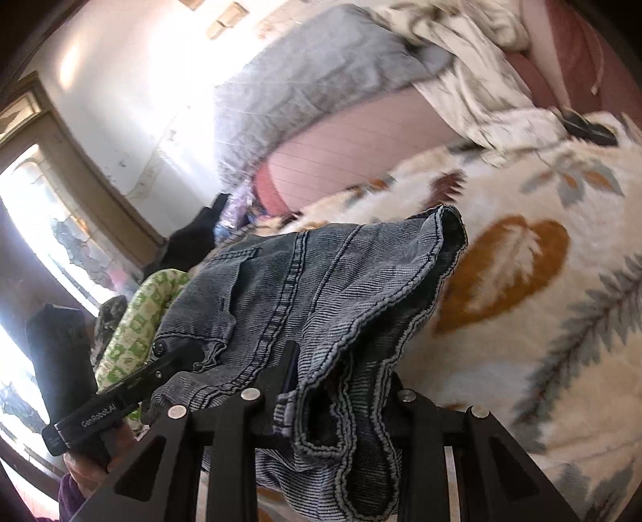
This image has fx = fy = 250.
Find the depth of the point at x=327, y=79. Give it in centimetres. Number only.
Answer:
36.1
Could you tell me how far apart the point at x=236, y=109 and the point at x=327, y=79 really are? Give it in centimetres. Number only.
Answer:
27.2
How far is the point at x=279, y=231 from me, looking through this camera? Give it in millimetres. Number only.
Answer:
595
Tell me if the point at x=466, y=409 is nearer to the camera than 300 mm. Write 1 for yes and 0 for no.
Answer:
1
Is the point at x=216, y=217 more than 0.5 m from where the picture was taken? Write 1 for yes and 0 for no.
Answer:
1
